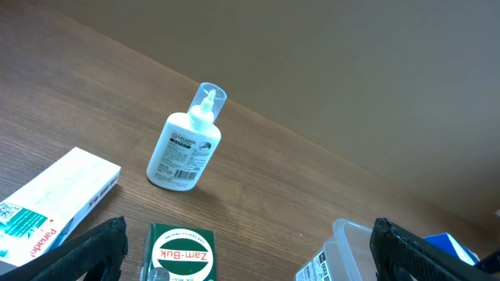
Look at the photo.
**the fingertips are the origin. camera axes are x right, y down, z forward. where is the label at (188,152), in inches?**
(-2.7, -0.8, 7.3)

